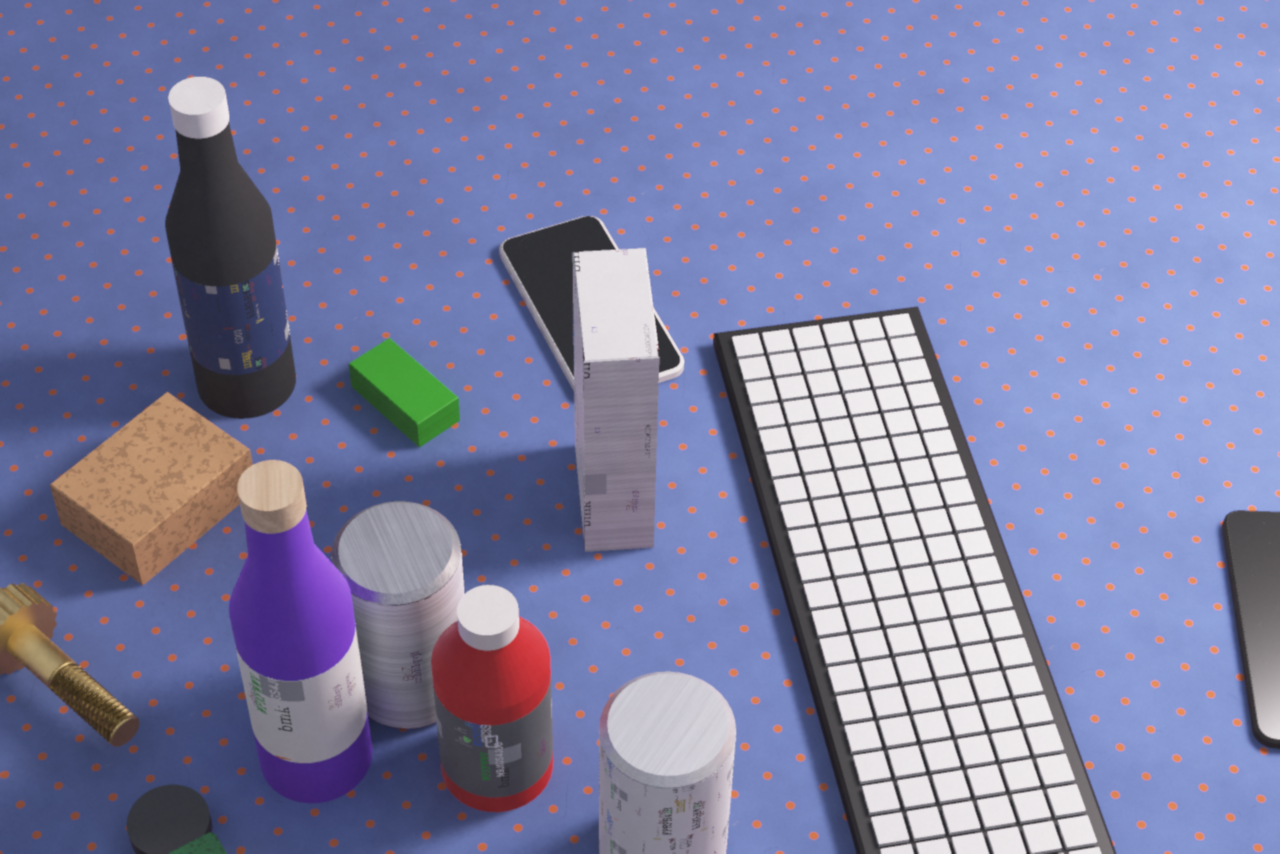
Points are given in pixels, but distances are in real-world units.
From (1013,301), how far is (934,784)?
372 mm

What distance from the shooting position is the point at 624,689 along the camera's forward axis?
1140 millimetres

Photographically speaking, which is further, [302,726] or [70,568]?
[70,568]

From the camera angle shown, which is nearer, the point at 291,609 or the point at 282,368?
the point at 291,609

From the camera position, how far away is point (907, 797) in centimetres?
122.5

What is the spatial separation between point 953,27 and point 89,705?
2.567 ft

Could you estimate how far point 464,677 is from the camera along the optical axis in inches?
45.60

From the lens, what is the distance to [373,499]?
1.369 m

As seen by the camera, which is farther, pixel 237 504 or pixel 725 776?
pixel 237 504

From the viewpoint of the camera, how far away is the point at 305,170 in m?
1.546

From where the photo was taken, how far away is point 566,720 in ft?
4.176

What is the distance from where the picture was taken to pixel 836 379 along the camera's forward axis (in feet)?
4.645

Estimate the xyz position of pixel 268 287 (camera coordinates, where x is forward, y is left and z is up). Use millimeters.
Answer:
(1341, 212, 80)

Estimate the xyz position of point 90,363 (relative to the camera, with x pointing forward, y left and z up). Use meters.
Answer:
(1.435, 0.336, 0.039)

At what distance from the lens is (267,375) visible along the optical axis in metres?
1.387

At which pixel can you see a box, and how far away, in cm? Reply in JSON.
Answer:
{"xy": [152, 487], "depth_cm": 132.4}

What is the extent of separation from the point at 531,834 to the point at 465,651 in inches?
5.07

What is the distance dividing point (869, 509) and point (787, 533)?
0.050 meters

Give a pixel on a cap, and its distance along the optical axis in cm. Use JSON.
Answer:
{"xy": [167, 819], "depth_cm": 121.7}
